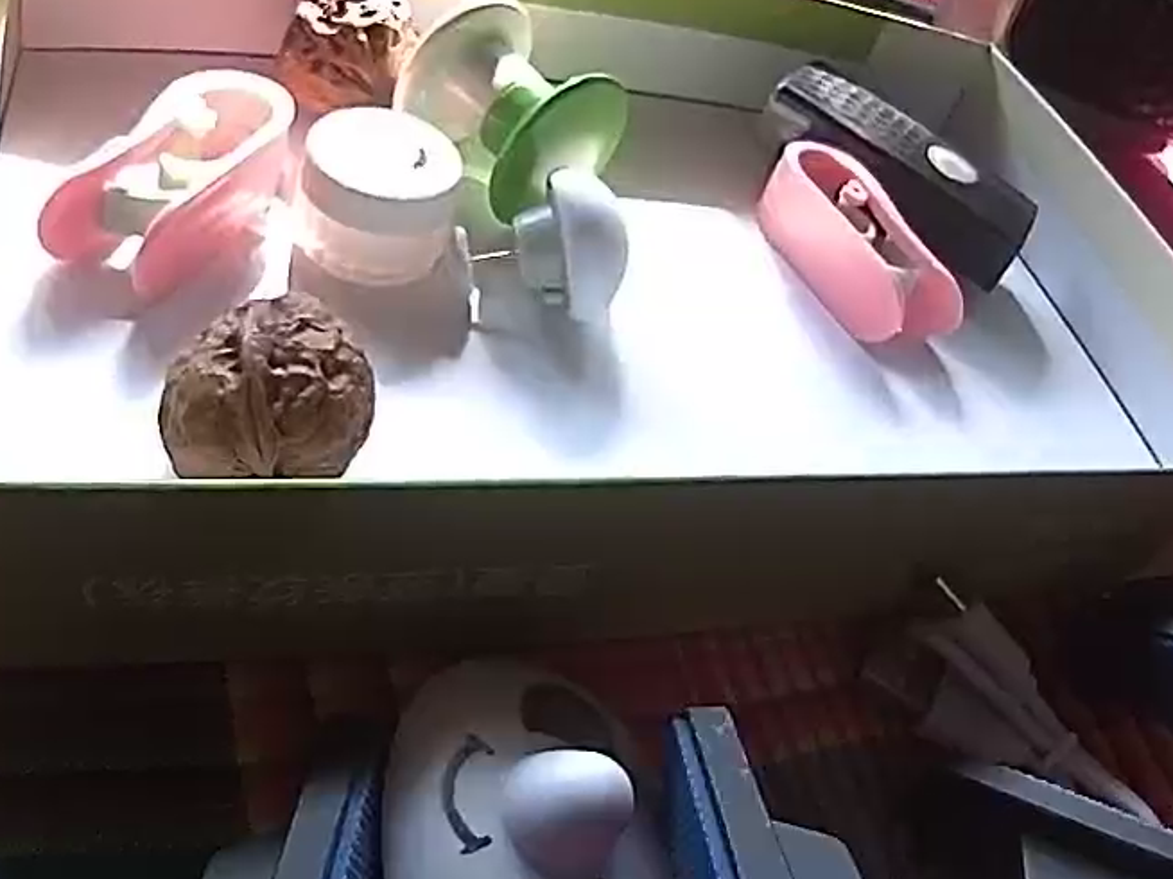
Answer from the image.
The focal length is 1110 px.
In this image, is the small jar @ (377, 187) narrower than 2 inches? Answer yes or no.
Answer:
Yes.
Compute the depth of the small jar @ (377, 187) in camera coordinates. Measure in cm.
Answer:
The camera is 17.2 centimeters from the small jar @ (377, 187).
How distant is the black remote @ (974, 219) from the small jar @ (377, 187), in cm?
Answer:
They're about 13.4 centimeters apart.
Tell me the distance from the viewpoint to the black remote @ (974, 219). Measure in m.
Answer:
It's 0.225 meters away.
